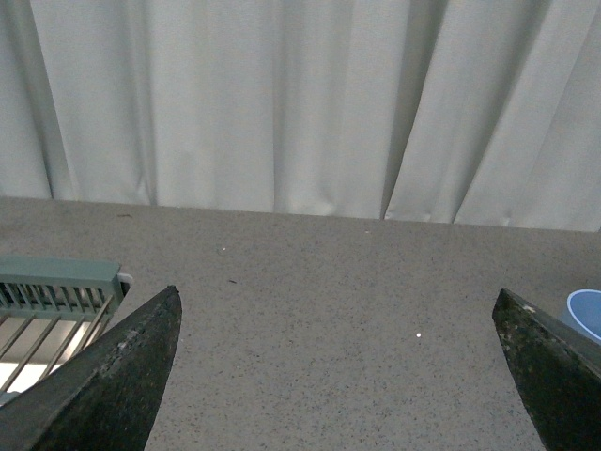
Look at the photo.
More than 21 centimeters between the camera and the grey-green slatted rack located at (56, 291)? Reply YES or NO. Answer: YES
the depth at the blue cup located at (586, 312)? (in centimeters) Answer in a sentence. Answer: The z-distance from the camera to the blue cup located at (586, 312) is 38.4 centimeters.
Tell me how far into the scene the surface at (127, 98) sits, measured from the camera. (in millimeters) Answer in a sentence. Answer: The camera is separated from the surface at (127, 98) by 578 millimeters.
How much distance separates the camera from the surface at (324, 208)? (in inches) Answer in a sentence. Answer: Relative to the camera, the surface at (324, 208) sits at a depth of 26.1 inches.
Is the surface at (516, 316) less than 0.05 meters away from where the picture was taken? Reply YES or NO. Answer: NO
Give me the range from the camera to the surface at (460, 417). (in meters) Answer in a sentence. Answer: From the lens, the surface at (460, 417) is about 0.366 meters away.
